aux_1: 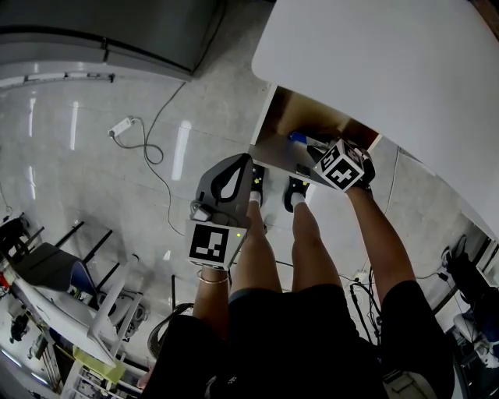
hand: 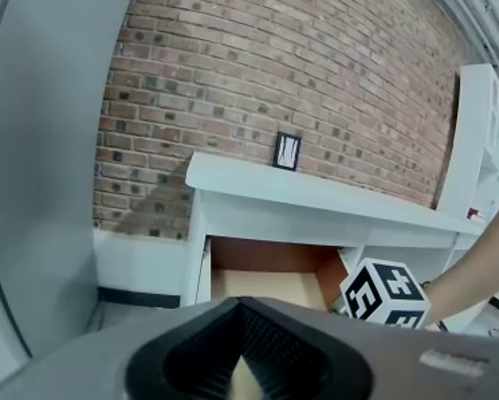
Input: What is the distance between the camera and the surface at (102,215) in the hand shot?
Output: 70.7 cm
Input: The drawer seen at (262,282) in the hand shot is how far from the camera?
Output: 41.2 cm
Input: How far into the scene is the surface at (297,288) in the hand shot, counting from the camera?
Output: 43.0 cm
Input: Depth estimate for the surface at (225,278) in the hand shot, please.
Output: 39.3 cm
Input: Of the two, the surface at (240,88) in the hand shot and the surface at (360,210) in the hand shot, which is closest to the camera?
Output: The surface at (360,210) in the hand shot
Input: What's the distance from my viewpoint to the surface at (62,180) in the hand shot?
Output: 40.9 cm
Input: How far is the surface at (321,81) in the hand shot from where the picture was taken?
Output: 81.2 cm
